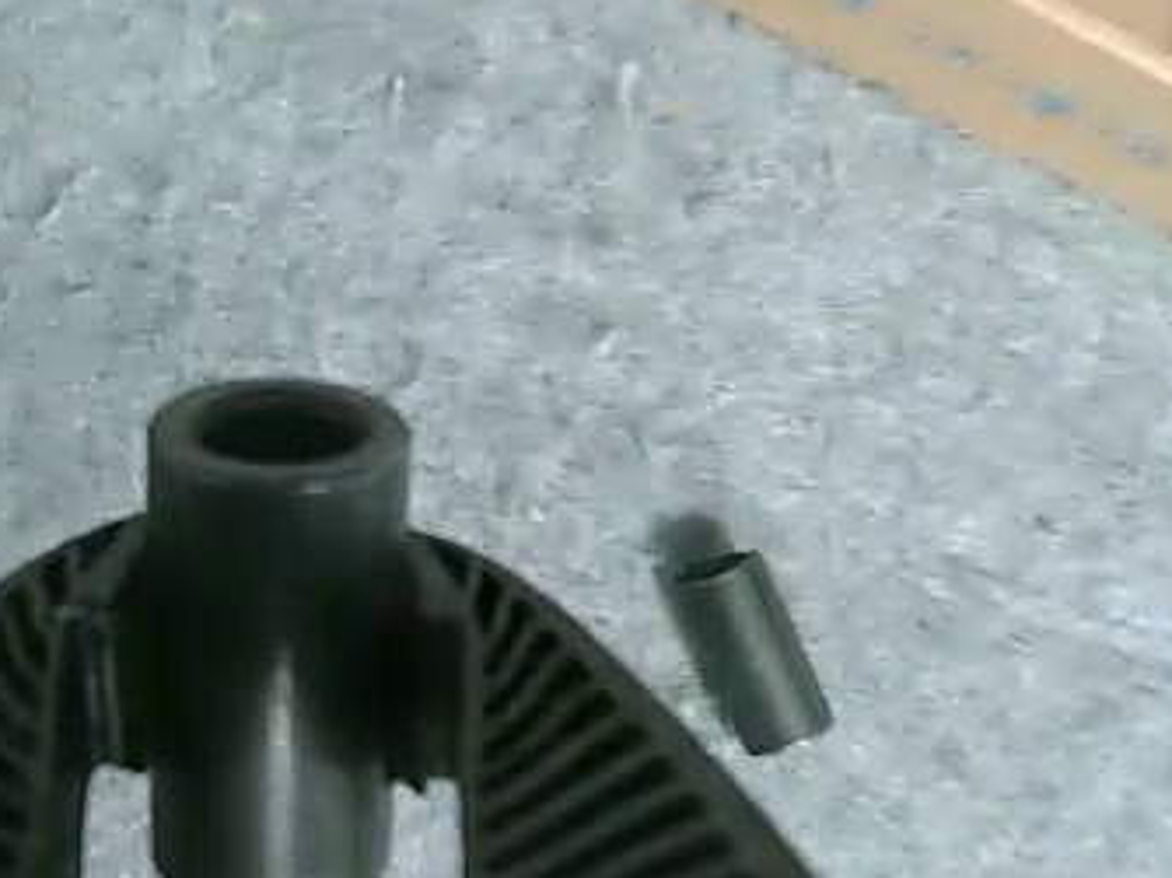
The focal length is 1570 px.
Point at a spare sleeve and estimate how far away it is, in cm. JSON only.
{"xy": [736, 641], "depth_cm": 28.8}
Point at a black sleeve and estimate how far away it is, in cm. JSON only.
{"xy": [271, 652], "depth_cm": 11.3}
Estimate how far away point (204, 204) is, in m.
0.300
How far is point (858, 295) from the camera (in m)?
0.325
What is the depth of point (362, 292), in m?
0.303
